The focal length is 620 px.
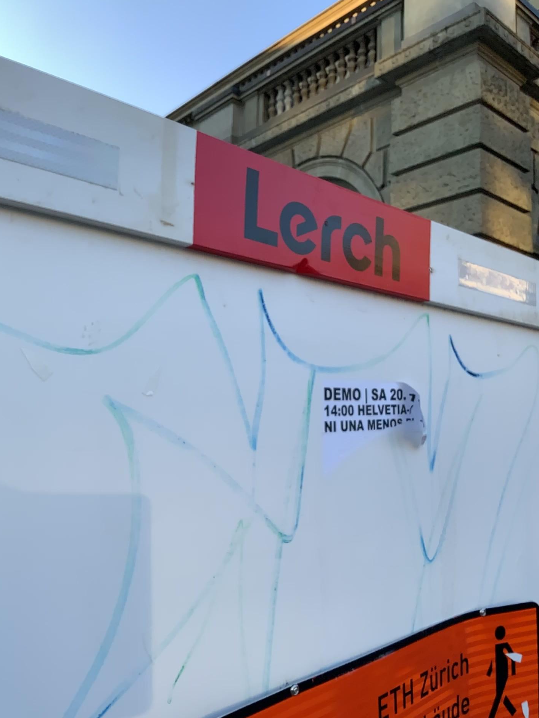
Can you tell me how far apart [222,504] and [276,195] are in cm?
43

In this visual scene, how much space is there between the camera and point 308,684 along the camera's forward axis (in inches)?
34.0

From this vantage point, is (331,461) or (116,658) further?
(331,461)

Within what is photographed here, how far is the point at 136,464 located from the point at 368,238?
53 centimetres

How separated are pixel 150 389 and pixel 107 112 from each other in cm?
32

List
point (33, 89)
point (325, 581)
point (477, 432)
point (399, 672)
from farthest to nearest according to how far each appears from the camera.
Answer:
point (477, 432) → point (399, 672) → point (325, 581) → point (33, 89)

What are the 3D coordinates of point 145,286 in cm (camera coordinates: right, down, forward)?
(-15, -9, 74)

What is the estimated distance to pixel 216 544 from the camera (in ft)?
2.59

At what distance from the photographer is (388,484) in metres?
1.03

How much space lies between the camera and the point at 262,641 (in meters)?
0.83

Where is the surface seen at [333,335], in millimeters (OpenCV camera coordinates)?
(101, -37, 961)

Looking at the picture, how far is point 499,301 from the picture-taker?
1.25 metres

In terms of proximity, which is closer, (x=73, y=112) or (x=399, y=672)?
(x=73, y=112)

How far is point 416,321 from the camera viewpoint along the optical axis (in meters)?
1.11

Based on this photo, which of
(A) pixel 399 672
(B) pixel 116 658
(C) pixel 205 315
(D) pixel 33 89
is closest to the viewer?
(D) pixel 33 89

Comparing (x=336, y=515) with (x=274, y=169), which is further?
(x=336, y=515)

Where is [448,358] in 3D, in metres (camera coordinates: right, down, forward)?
(0.34, 0.00, 1.17)

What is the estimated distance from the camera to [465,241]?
124 centimetres

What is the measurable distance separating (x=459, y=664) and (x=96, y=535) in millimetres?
790

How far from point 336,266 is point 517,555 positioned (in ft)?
2.50

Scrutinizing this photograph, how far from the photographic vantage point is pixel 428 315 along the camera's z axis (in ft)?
3.74

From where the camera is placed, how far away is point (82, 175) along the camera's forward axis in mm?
665

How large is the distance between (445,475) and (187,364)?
1.95ft
